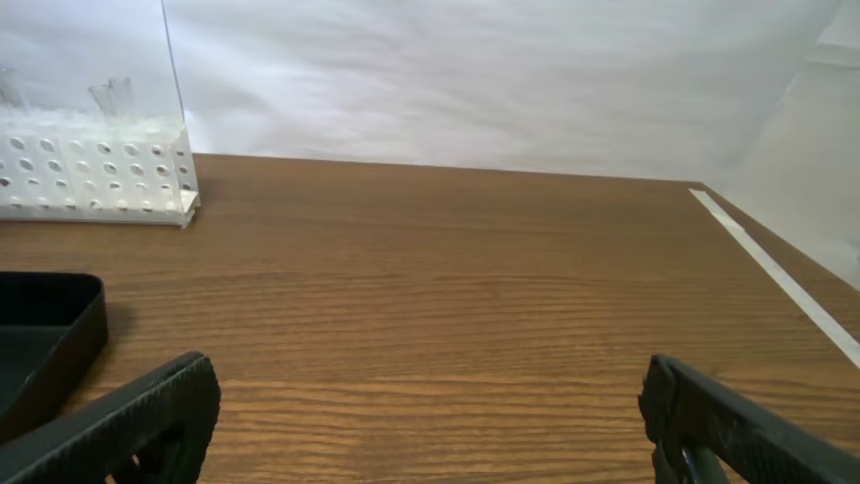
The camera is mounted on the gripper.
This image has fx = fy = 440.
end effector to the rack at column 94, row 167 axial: 30.0 centimeters.
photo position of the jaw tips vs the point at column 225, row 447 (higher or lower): Higher.
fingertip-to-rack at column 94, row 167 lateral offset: 30.5 centimeters left.
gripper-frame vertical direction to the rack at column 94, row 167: Down.
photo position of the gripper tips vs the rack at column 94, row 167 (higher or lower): Lower.
